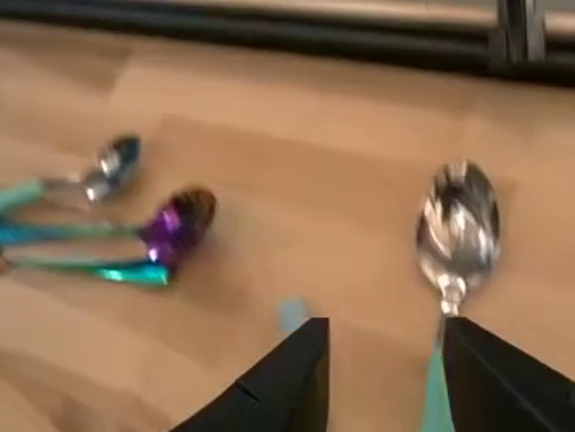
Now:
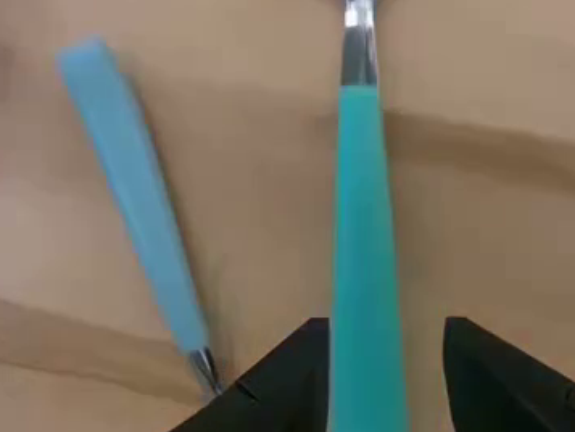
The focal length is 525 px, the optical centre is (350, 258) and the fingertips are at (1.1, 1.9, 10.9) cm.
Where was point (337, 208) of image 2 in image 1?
[421, 417]
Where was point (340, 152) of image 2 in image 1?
[428, 385]
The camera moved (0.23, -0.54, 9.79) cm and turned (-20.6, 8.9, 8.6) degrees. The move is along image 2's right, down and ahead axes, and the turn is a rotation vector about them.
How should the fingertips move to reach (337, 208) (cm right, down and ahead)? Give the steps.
Match in image 1: (421, 417)
Lens distortion: small, but the shift is too small to rely on once the turn is undone
Depth ≈ 13.1 cm
Right of the camera = (x - centre x) * depth / focal length = (337 - 350) * 13.1 / 525 = -0.3 cm
Down from the camera = (y - centre y) * depth / focal length = (208 - 258) * 13.1 / 525 = -1.2 cm
From the fingertips = (right, down, depth) - fingertips = (-0.3, -1.2, 13.1) - (1.1, 1.9, 10.9) = (-1.4, -3.1, 2.2) cm
Would the fingertips close on that exact spot? no
